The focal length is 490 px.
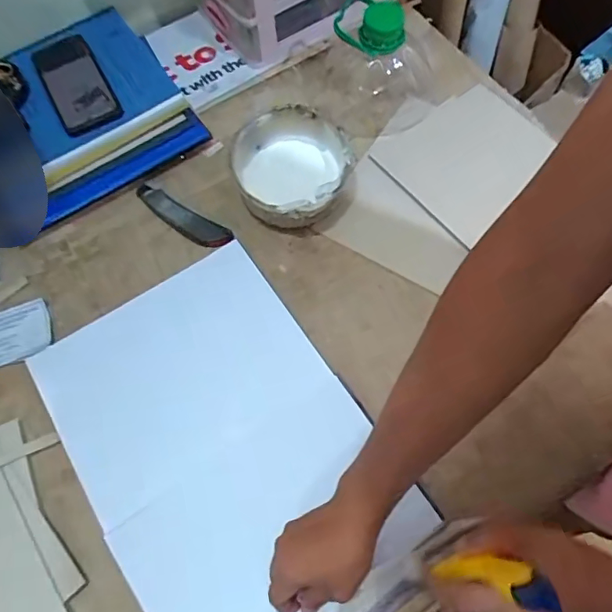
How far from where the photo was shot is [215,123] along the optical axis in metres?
0.691

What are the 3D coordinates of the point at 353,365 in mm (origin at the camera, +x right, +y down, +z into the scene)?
(54, 68, 555)

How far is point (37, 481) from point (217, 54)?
2.048ft

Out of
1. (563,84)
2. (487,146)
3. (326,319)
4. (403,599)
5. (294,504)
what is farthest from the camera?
(563,84)

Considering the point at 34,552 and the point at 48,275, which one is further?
the point at 48,275

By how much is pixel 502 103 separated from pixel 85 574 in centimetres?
76.7

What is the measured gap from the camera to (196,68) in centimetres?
74.2

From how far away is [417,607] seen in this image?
46.2cm

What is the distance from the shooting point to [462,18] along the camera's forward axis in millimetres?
838

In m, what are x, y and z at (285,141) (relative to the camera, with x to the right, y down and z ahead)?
(-0.026, -0.208, 0.618)

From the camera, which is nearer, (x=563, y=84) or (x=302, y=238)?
(x=302, y=238)

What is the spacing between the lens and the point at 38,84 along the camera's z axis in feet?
2.135

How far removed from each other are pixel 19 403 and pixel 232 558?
28.6 centimetres

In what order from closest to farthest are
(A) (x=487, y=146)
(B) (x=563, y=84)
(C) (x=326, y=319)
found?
(C) (x=326, y=319)
(A) (x=487, y=146)
(B) (x=563, y=84)

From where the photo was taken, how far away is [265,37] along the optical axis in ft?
2.356

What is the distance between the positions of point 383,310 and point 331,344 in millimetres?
76

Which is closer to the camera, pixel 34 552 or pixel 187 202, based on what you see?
pixel 34 552

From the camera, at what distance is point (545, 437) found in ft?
1.677

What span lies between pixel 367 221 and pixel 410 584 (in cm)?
40.9

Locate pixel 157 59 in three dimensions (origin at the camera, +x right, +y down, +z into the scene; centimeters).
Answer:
(-22.0, -36.6, 72.6)

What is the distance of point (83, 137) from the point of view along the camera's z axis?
635mm

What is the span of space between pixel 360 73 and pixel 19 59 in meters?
0.466

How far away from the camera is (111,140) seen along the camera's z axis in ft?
2.099
